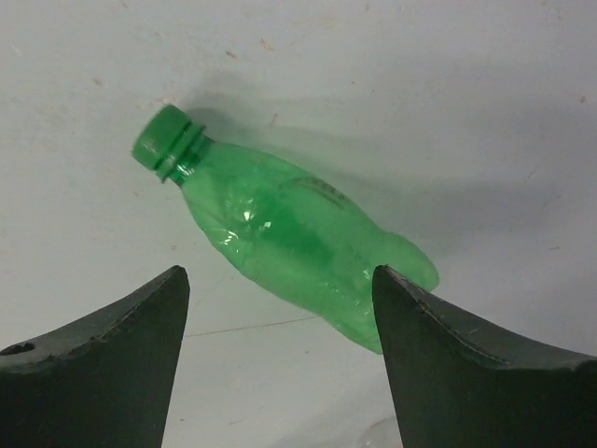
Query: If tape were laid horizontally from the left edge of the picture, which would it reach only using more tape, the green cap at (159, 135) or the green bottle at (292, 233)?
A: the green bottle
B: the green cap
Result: A
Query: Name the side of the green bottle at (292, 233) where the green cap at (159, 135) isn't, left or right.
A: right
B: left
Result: A
